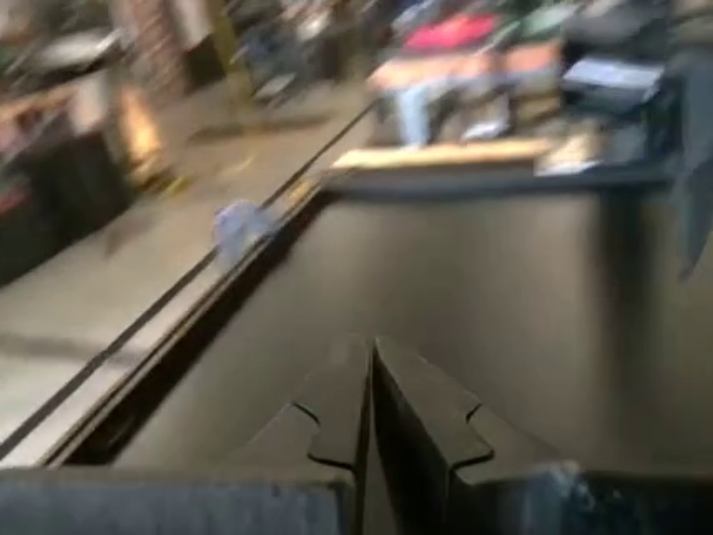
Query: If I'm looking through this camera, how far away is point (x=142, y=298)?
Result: 94.0 inches
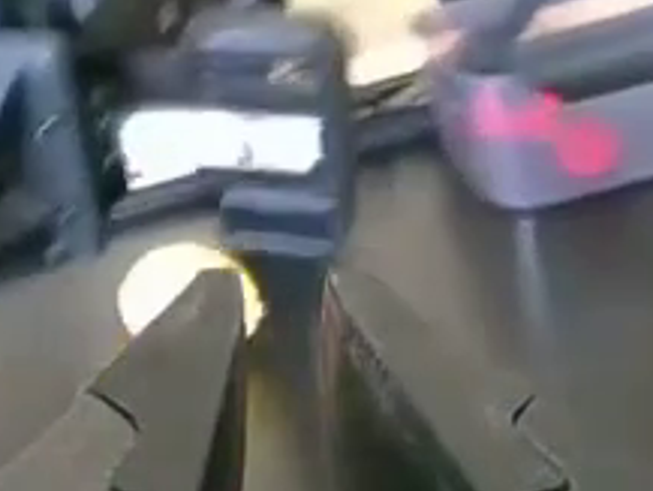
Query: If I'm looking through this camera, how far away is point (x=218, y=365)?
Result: 3.1 inches
